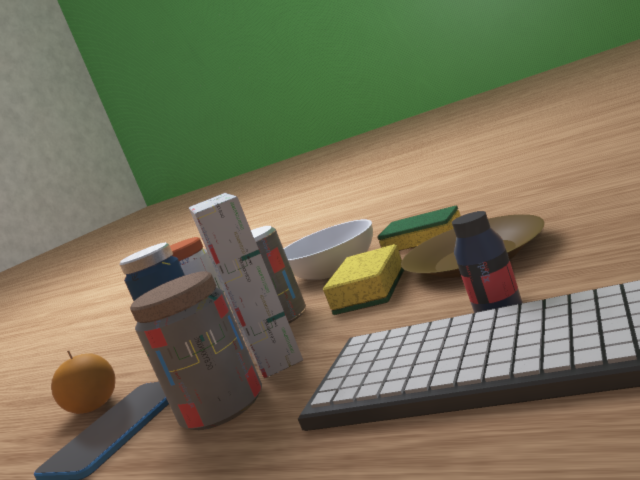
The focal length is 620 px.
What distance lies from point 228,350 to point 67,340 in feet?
2.202

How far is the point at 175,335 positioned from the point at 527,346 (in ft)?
0.898

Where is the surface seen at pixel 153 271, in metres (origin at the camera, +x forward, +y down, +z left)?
(0.650, 0.033, 0.174)

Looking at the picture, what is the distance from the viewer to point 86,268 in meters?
2.060

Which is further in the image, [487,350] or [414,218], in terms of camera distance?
[414,218]

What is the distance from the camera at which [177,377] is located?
518mm

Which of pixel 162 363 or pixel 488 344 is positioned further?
pixel 162 363

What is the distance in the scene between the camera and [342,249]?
809mm

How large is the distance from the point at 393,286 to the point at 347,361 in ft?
0.650

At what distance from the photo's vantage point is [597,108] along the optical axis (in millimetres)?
1389

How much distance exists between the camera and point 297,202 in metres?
1.716

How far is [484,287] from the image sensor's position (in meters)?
0.529

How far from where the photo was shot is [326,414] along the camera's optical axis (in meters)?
0.454

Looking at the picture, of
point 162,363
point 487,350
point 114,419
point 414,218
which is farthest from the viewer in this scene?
point 414,218

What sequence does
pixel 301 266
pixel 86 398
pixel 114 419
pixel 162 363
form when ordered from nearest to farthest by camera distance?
pixel 162 363, pixel 114 419, pixel 86 398, pixel 301 266

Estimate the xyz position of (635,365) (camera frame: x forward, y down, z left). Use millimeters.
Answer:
(368, 74, -187)

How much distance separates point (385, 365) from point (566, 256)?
244mm

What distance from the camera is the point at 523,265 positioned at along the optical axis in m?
0.631

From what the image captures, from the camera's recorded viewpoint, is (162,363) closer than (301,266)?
Yes

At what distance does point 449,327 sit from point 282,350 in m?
0.167

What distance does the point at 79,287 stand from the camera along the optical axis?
5.514 feet

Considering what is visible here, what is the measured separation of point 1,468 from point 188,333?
11.11 inches

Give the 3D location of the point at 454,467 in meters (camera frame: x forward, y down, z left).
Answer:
(0.362, 0.133, -0.078)
